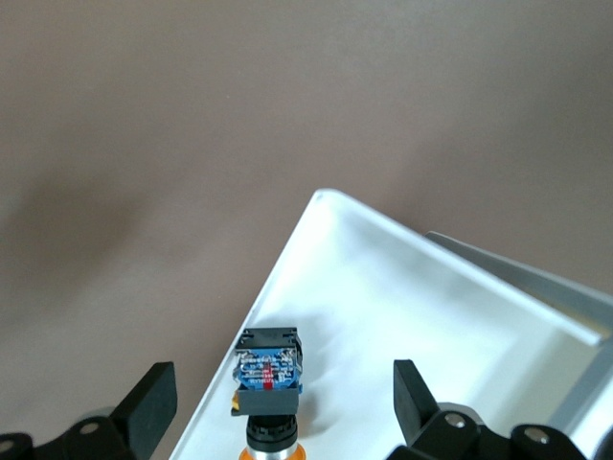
### To center the button at (269, 380) on the gripper's axis, what sideways and vertical motion is required in m? Round it.
0.01 m to the left and 0.03 m down

### 0.03 m forward along the gripper axis — would that still leave it short of the button at (269, 380)? Yes or no?
Yes

